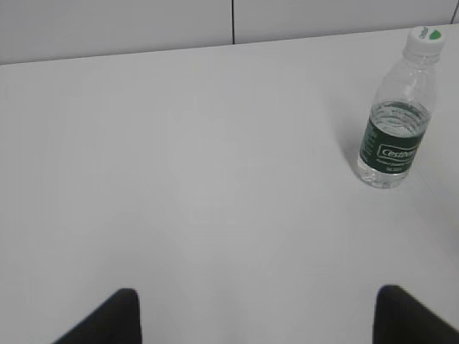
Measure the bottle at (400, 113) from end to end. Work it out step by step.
Physical size ≈ 17.4 cm
Edges: (378, 187), (428, 27)
Apparent size = √((428 − 378)² + (187 − 27)²) = 168 px
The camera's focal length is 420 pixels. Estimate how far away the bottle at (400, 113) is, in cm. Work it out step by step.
Distance = focal length × physical size ÷ apparent size = 420 × 17.4 ÷ 168 = 43.5 cm
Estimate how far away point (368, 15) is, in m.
0.74
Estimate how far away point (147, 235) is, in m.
0.46
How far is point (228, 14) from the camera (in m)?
0.70
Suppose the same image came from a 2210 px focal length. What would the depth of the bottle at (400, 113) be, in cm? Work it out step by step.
Distance = focal length × physical size ÷ apparent size = 2210 × 17.4 ÷ 168 = 228.9 cm
